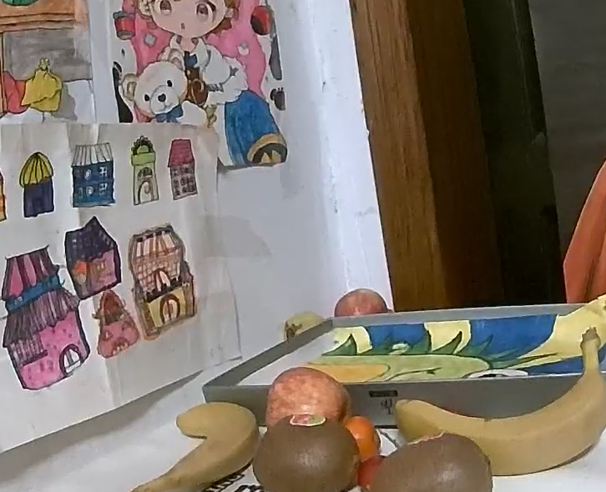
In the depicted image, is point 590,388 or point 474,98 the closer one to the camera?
point 590,388

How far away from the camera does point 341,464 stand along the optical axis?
1.164 feet

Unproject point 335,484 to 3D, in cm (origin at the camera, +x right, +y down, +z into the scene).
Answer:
(1.7, 14.1, 35.2)

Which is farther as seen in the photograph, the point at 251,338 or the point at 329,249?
the point at 329,249

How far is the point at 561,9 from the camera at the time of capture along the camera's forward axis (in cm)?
84.7

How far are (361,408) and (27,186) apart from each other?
33.7 cm

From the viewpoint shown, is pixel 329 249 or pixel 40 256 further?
pixel 329 249

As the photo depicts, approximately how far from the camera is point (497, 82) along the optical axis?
92.0cm

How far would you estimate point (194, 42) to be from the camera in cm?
67.7

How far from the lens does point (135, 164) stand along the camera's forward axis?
602 mm

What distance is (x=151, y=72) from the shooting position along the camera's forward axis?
62.7 centimetres

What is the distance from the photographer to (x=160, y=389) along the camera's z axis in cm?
58.5

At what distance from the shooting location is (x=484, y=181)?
0.920 m

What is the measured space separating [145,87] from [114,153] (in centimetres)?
8.5

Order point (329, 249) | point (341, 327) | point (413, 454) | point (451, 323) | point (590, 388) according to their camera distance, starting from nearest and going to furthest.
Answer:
point (413, 454), point (590, 388), point (451, 323), point (341, 327), point (329, 249)

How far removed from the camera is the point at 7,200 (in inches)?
19.08

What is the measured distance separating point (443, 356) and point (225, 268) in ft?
0.837

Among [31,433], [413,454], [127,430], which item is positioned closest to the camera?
[413,454]

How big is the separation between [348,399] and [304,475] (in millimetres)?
93

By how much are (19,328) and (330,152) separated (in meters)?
0.497

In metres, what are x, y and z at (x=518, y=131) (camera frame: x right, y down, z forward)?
(0.321, -0.186, 0.912)

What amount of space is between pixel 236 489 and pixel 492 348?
0.331 meters

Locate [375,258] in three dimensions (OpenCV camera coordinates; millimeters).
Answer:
(97, 17, 841)
